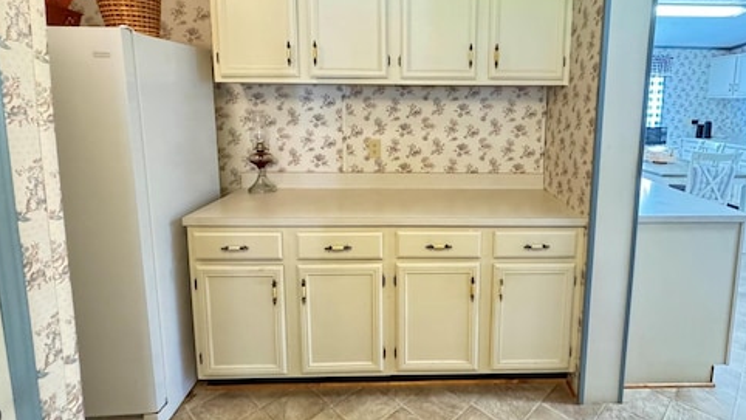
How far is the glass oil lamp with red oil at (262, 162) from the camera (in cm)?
231.1
